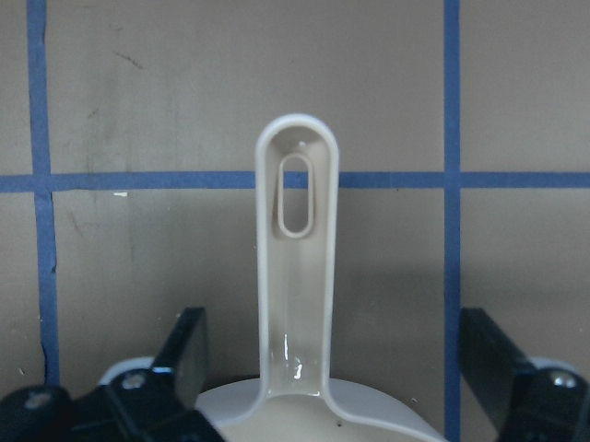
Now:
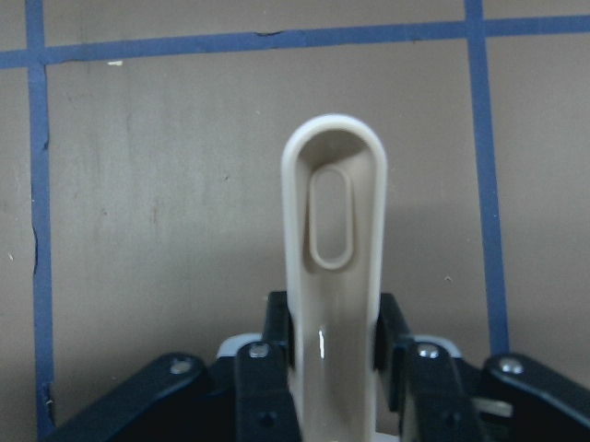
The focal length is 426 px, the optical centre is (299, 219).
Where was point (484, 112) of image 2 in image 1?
[455, 256]
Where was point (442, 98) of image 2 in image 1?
[420, 241]
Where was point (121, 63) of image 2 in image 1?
[126, 194]
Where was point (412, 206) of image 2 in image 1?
[388, 337]
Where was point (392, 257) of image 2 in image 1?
[368, 381]
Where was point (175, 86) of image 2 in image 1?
[178, 219]
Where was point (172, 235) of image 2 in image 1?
hidden
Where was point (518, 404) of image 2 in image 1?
on the gripper
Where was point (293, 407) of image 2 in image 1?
on the gripper
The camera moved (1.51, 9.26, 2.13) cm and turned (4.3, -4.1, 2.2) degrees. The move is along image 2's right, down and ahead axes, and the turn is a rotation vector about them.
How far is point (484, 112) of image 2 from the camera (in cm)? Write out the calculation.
Same point in image 1: (455, 256)
Lens distortion: small
Corrected for the turn = (455, 256) rotated by (-4.3, 4.1, -2.2) degrees = (494, 283)
Parallax in y = 283 - 112 = 171 px
Pixels from centre = 283 - 219 = 64 px
Depth = (focal length * move down - pixels from centre * move ahead) / parallax = (426 * 9.26 - 64 * 2.13) / 171 = (3944.76 - 136.32) / 171 = 3808.44 / 171 = 22.3 cm
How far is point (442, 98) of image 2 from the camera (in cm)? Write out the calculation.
Same point in image 1: (420, 241)
Lens distortion: small
Corrected for the turn = (420, 241) rotated by (-4.3, 4.1, -2.2) degrees = (456, 269)
Parallax in y = 269 - 98 = 171 px
Pixels from centre = 269 - 219 = 50 px
Depth = (focal length * move down - pixels from centre * move ahead) / parallax = (426 * 9.26 - 50 * 2.13) / 171 = (3944.76 - 106.5) / 171 = 3838.26 / 171 = 22.4 cm
